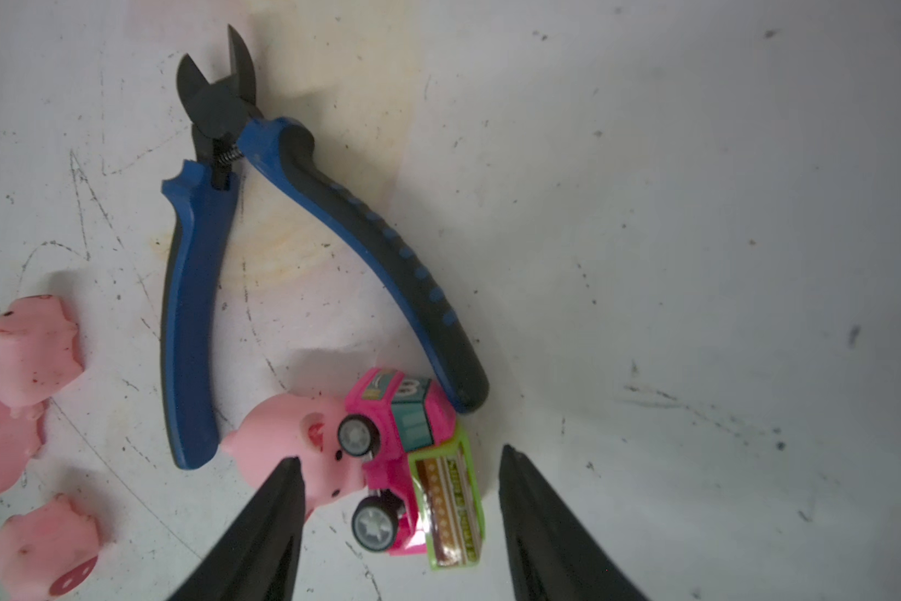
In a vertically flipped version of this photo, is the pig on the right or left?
left
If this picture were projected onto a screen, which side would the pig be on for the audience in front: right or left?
left
